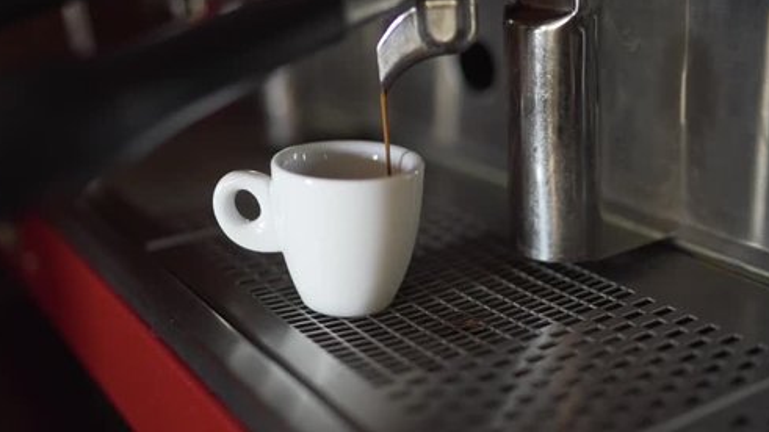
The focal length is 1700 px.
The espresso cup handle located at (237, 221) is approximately 2.2 cm in width.
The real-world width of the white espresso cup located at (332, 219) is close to 6.3 cm.
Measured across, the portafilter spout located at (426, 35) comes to 2.0 cm.
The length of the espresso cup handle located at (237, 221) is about 3.3 cm.
